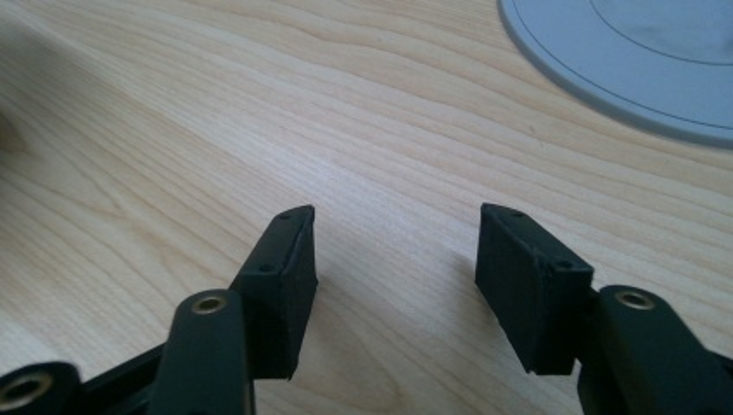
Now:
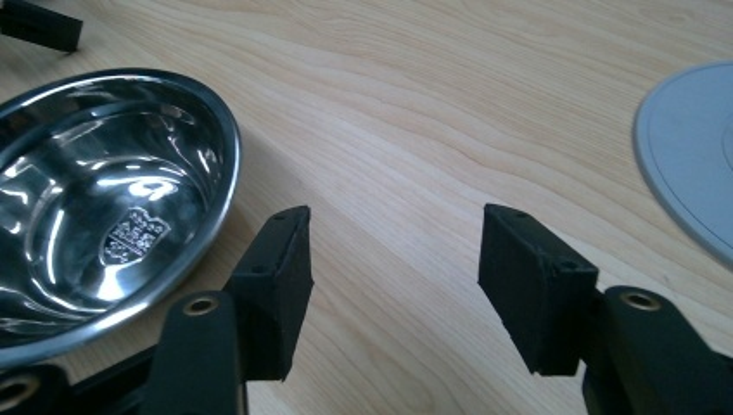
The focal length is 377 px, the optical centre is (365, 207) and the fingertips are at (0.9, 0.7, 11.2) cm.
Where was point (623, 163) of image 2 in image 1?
[486, 23]
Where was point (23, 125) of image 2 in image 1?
out of view
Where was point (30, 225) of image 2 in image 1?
out of view
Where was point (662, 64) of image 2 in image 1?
out of view
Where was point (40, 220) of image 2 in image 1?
out of view
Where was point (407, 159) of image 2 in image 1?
[235, 43]
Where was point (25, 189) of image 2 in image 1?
out of view
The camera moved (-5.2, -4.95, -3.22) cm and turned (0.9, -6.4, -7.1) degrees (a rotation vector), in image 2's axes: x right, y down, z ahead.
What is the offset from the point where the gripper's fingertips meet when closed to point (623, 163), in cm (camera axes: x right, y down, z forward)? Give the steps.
In image 1: (486, 23)
Lens distortion: small
Corrected for the turn = (486, 23) rotated by (-0.9, 6.4, 7.1) degrees = (556, 41)
Disparity in y = 41 - 163 = -122 px
Pixels from centre = 41 - 207 = -166 px
Depth = (focal length * move down - pixels from centre * move ahead) / disparity = (377 * (-4.95) - (-166) * (-3.22)) / (-122) = (-1866.15 - 534.52) / (-122) = -2400.67 / (-122) = 19.7 cm
Right of the camera = (x - centre x) * depth / focal length = (623 - 365) * 19.7 / 377 = 13.5 cm
Down from the camera = (y - centre y) * depth / focal length = (163 - 207) * 19.7 / 377 = -2.3 cm
From the fingertips = (right, down, depth) - fingertips = (13.5, -2.3, 19.7) - (0.9, 0.7, 11.2) = (12.6, -3.0, 8.5) cm
Between the fingers? no
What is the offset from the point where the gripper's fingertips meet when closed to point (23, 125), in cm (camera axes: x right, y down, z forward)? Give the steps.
In image 1: out of view, so can't triangulate
Depth ~ 17.3 cm
Right of the camera ~ -15.9 cm
Down from the camera ~ -3.8 cm
From the fingertips = (right, down, depth) - fingertips = (-15.9, -3.8, 17.3) - (0.9, 0.7, 11.2) = (-16.8, -4.5, 6.1) cm
Between the fingers? no
